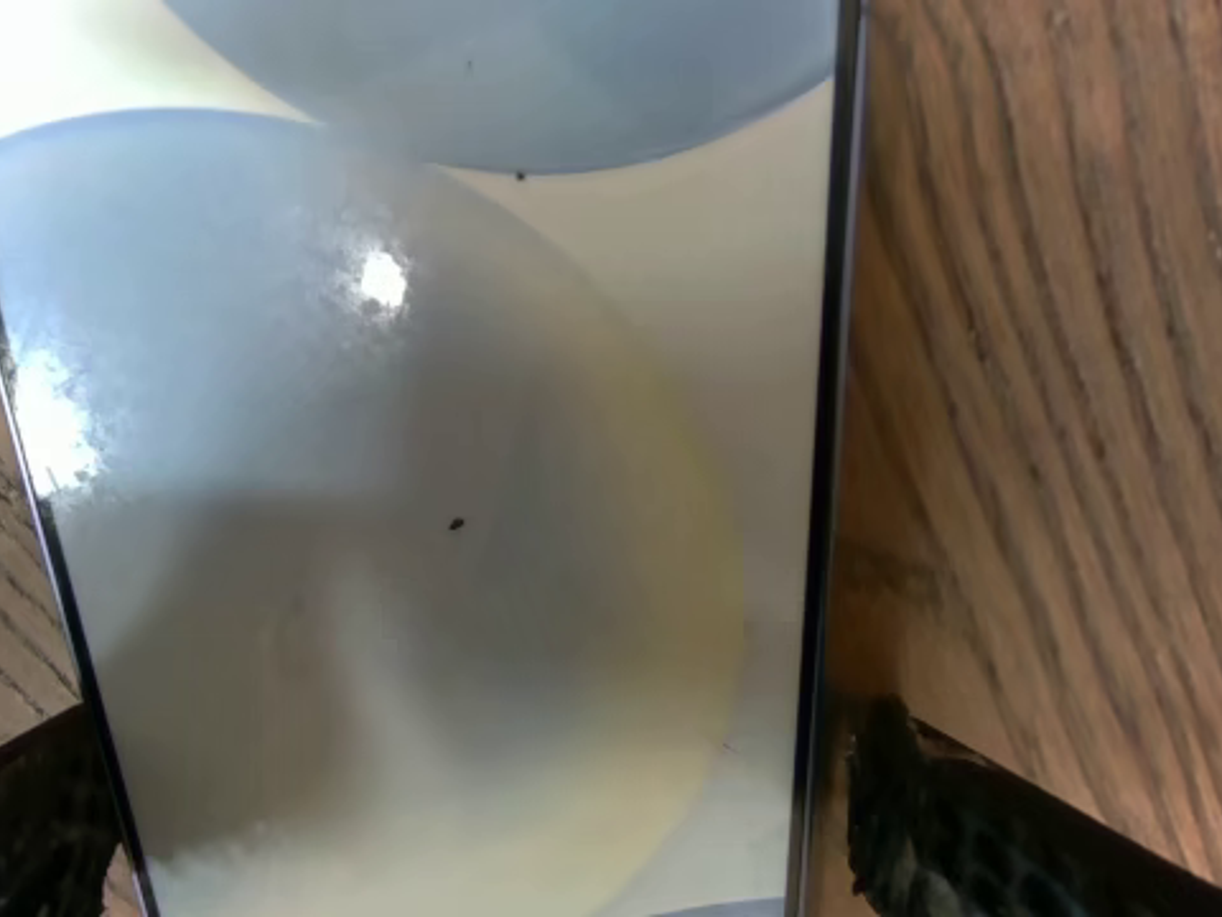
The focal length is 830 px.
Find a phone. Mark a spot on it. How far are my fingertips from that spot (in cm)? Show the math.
Where the fingertips would meet: pixel (493, 752), depth ≈ 9.5 cm
Phone: pixel (411, 245), depth ≈ 7.7 cm
Forward = object depth - fingertip depth = 7.7 - 9.5 = -1.8 cm
Right of the fingertips ≈ -0.7 cm
Down from the fingertips ≈ -5.4 cm
Total distance = √(forward² + right² + down²) = √((-1.8)² + (-0.7)² + (-5.4)²) = 5.7 cm
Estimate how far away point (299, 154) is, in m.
0.075
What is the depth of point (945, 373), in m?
0.085
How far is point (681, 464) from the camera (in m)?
0.085
